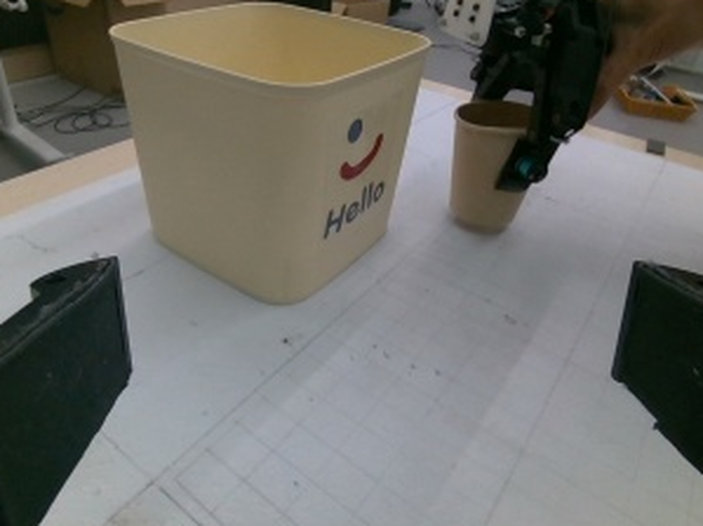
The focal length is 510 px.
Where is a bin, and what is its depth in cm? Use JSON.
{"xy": [257, 170], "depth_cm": 27.5}
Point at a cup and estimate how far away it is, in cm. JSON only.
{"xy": [478, 174], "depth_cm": 38.9}
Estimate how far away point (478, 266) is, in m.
0.385
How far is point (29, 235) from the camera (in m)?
0.370
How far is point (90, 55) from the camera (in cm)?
216.8
